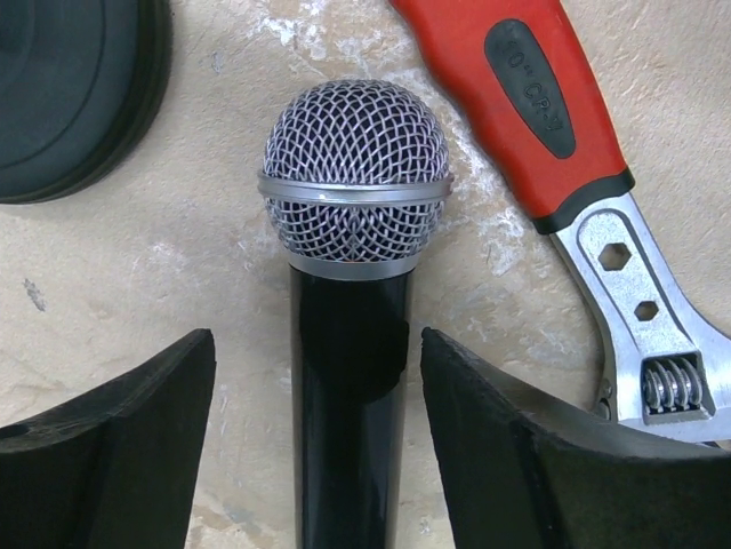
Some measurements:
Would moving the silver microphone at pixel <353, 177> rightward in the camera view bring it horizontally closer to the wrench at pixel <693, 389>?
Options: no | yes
yes
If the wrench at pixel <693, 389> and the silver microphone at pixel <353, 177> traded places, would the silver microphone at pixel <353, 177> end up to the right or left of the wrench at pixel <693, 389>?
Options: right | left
right
